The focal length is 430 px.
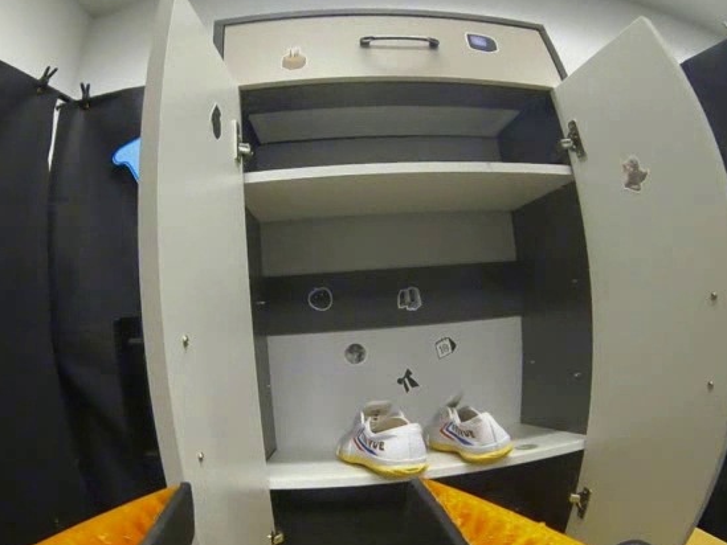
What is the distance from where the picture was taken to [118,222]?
36.14 inches

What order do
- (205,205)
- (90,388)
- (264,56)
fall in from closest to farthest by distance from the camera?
1. (205,205)
2. (264,56)
3. (90,388)

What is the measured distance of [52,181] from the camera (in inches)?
34.51

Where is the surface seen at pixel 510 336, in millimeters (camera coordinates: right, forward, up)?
(282, 763, -133)

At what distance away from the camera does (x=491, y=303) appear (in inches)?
30.11

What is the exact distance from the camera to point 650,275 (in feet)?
1.242

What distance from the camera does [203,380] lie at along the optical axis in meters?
0.278

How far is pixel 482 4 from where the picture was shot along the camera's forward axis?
1596 millimetres

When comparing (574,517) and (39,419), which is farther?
(39,419)

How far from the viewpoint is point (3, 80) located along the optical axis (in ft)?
2.129

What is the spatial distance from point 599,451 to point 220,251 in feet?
1.736

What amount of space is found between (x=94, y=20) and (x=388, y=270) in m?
2.029

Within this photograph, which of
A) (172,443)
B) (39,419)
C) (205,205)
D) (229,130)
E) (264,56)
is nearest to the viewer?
(172,443)

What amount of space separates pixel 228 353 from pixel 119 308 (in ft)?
2.286

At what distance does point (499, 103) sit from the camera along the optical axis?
1.953ft

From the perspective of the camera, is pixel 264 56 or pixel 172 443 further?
pixel 264 56

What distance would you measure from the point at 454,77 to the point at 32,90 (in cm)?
103.8

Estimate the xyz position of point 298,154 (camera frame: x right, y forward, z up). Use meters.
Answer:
(-0.111, 0.728, 0.243)

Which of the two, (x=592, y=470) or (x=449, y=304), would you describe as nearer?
(x=592, y=470)

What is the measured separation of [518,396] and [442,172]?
0.516 metres

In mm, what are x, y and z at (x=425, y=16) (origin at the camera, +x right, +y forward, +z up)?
(107, 524, 437)

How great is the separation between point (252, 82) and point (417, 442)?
55.1 cm

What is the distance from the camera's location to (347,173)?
503 mm
